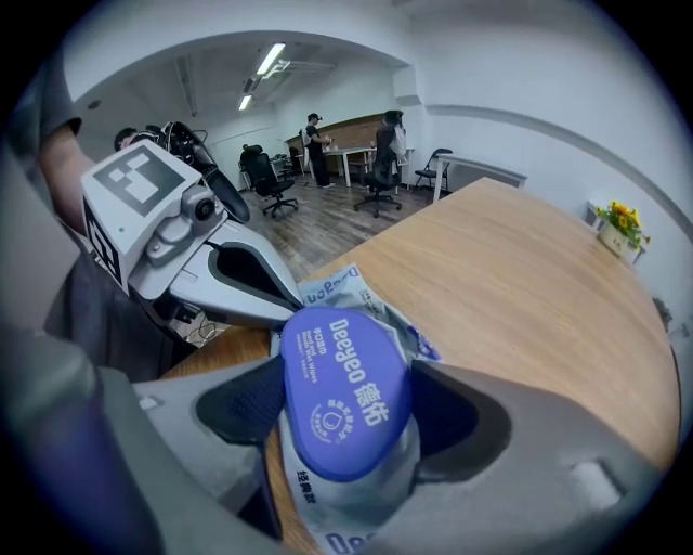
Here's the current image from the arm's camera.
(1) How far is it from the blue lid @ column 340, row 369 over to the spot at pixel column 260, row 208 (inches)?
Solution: Roughly 142.1 inches
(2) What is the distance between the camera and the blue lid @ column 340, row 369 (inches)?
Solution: Roughly 3.4 inches
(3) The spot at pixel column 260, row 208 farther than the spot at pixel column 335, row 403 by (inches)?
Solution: Roughly 110.3 inches
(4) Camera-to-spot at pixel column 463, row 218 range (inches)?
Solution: Roughly 10.6 inches
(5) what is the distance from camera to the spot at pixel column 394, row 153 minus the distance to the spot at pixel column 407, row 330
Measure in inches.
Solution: Roughly 54.1 inches
